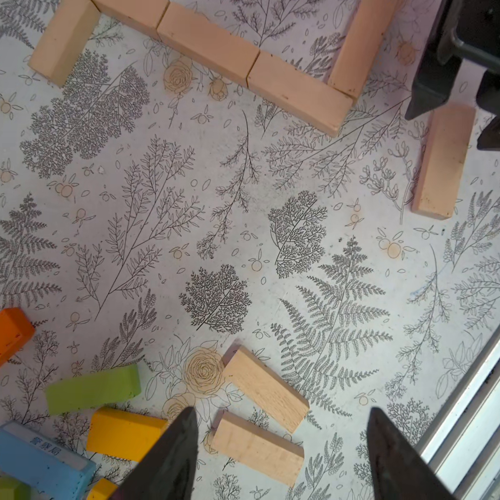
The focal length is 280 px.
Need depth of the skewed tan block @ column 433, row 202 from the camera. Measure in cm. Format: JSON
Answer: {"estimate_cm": 23.4}
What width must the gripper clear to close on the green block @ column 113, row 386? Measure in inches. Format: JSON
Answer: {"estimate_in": 1.0}
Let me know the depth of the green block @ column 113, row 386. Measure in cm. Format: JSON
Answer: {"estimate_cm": 23.6}
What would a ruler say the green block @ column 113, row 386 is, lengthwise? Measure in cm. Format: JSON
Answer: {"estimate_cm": 8.0}
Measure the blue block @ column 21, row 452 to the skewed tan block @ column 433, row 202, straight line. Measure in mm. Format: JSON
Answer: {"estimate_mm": 397}
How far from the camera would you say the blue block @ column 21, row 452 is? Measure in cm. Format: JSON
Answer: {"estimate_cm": 23.4}
